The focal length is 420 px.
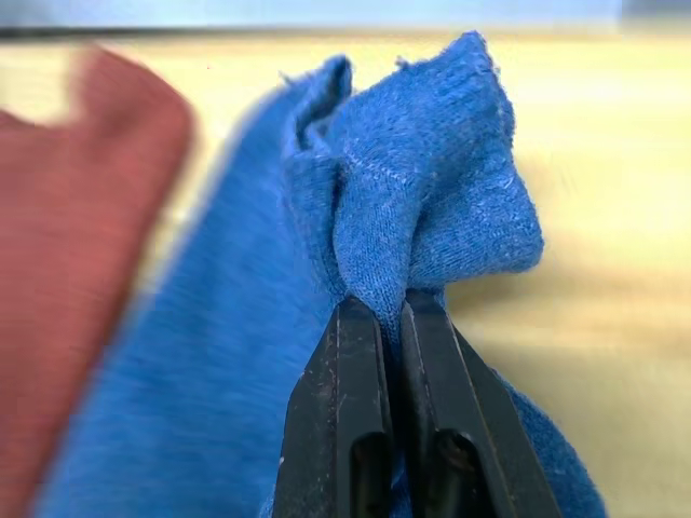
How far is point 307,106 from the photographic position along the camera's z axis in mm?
135

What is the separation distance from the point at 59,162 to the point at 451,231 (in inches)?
7.69

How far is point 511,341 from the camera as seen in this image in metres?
0.134

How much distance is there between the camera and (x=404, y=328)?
7.9 cm

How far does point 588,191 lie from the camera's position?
0.507 feet

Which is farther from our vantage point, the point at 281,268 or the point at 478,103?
the point at 281,268

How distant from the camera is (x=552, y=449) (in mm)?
76

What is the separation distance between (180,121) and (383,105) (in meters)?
0.141

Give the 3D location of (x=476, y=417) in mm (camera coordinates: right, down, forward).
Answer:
(19, 23, 60)

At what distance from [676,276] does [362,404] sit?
0.433ft

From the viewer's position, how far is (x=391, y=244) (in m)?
0.089

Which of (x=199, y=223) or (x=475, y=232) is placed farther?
(x=199, y=223)

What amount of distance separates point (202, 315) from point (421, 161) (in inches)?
3.40

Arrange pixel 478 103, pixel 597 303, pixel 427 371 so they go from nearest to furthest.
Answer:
1. pixel 427 371
2. pixel 478 103
3. pixel 597 303

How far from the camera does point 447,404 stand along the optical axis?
61mm

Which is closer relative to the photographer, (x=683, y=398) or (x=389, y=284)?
(x=389, y=284)

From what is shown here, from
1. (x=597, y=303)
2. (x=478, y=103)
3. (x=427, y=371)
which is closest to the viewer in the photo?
(x=427, y=371)

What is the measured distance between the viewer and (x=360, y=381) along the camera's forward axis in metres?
0.065

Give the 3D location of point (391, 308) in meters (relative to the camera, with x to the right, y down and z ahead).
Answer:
(0.009, 0.010, 0.084)

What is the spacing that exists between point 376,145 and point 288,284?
0.181 ft

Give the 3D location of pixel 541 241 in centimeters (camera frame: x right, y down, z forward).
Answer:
(4.9, -0.4, 10.6)

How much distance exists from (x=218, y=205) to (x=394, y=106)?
90 mm

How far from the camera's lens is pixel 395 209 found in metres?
0.090
